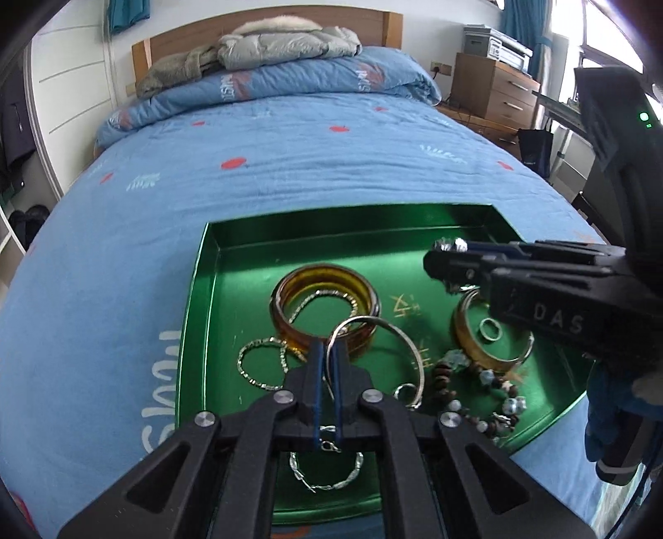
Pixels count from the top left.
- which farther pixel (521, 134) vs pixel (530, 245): pixel (521, 134)
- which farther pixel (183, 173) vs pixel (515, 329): pixel (183, 173)
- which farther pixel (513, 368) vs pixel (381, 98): pixel (381, 98)
